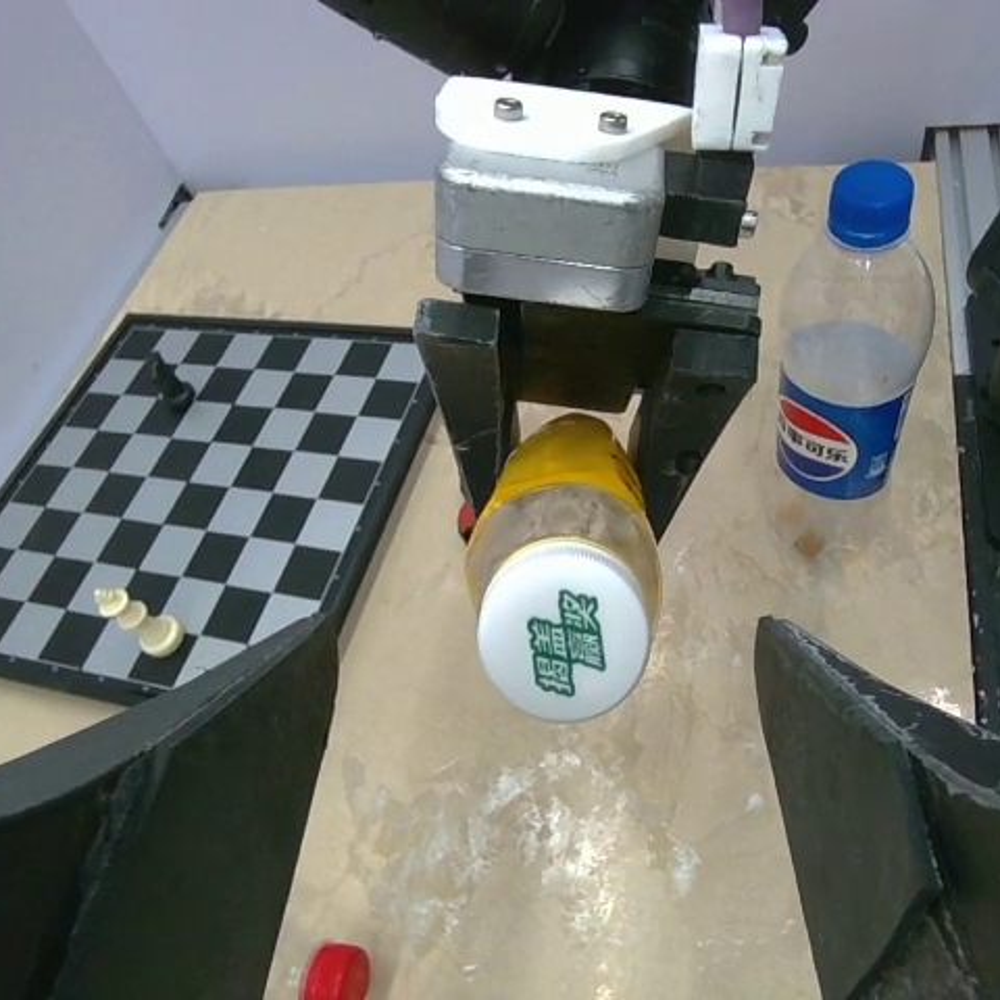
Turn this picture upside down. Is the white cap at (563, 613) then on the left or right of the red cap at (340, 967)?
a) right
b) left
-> b
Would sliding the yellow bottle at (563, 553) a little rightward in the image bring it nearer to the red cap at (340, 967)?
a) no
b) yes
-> a
